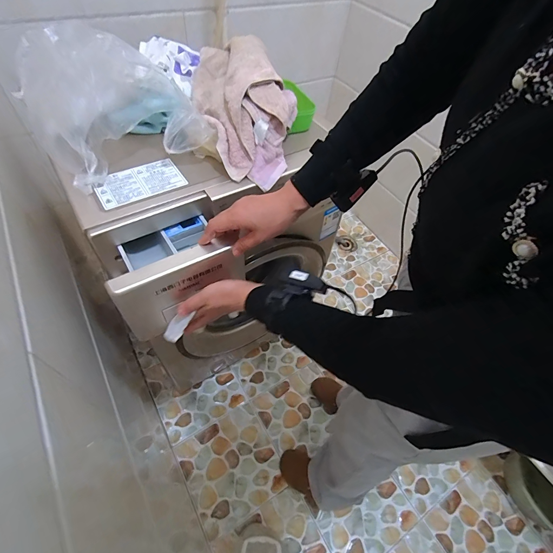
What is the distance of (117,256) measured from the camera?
1.801 feet

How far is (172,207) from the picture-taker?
0.54 metres

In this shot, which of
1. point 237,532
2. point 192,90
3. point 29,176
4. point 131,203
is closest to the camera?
point 131,203

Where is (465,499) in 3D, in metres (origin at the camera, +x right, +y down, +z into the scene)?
(0.627, 0.739, 1.026)

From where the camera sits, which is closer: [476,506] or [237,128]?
[237,128]

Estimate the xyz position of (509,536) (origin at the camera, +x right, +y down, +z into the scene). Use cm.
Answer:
(73.4, 81.9, 97.5)

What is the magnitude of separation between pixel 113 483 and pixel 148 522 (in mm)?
161

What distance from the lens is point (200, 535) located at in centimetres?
91.8

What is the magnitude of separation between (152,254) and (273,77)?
0.42 meters

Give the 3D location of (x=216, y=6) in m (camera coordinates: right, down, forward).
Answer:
(-0.199, -0.890, 1.019)

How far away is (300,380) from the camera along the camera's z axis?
4.010 feet

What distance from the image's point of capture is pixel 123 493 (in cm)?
96.5

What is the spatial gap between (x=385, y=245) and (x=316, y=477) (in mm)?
1180

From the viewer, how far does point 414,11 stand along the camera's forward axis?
1.41 metres

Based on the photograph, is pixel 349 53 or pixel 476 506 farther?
pixel 349 53

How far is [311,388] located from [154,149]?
0.98 meters

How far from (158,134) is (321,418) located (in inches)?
40.91

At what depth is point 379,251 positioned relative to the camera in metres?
1.66

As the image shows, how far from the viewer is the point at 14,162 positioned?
104.3 cm

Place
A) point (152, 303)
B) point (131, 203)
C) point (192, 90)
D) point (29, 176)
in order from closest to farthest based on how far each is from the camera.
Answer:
point (152, 303), point (131, 203), point (192, 90), point (29, 176)

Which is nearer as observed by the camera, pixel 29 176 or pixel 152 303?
pixel 152 303

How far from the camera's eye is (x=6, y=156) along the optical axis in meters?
1.01

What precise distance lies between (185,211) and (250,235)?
0.17 metres
